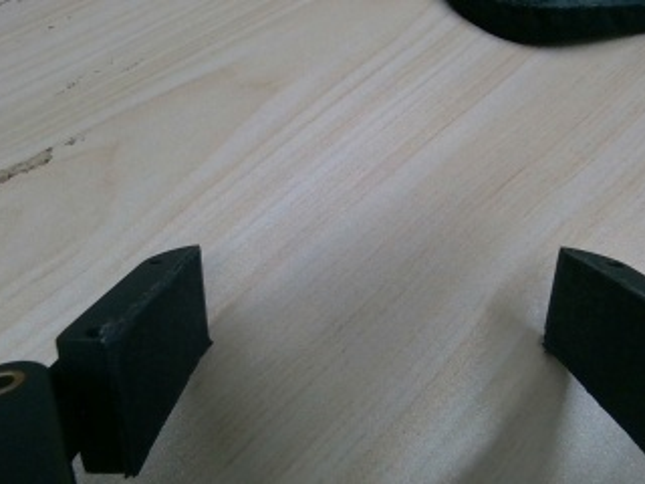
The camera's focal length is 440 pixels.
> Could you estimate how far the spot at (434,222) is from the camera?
Close to 117 mm.
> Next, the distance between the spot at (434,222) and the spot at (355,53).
The distance is about 71 mm.
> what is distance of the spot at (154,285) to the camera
72 mm.
